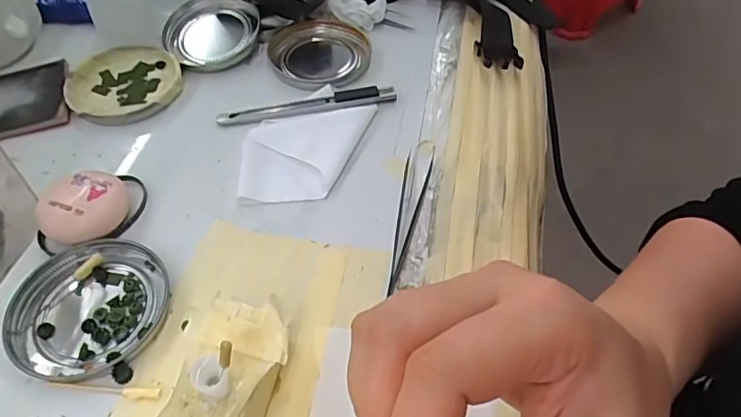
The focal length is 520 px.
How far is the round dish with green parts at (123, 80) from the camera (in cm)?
38.7
